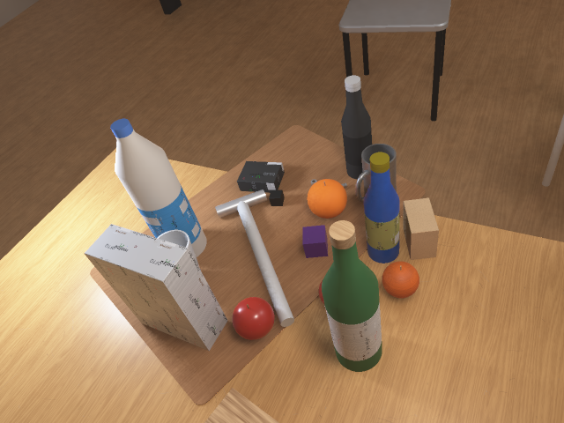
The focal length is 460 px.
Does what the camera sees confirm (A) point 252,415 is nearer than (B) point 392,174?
Yes

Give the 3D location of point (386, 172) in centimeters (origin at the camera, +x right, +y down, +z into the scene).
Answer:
(16.2, -6.1, 69.6)

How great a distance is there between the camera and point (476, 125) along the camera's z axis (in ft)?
6.521

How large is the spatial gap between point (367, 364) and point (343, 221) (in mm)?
285

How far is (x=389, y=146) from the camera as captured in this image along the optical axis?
88.4 centimetres

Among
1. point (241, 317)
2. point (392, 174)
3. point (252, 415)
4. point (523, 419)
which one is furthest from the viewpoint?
point (392, 174)

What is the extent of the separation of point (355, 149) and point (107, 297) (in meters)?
0.575

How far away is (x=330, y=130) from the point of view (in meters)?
2.152

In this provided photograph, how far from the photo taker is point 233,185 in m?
1.062

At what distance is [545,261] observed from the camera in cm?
77.5

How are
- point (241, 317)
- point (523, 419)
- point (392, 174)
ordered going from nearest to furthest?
point (523, 419) < point (241, 317) < point (392, 174)

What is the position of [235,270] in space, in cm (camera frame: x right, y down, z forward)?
(-8.9, 11.4, 89.2)

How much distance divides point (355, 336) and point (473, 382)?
20.6cm

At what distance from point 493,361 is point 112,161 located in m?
1.002

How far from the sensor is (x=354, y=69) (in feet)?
8.154

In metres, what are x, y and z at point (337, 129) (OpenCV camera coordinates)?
(0.263, -0.393, 2.153)

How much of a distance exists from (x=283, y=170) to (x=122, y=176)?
38.8 cm

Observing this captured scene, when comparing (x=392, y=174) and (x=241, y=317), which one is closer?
(x=241, y=317)

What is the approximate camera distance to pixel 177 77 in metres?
2.768

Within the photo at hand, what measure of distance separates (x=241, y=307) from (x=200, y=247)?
8.60 inches

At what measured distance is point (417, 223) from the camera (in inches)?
30.98

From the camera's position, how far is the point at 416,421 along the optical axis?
0.644 meters
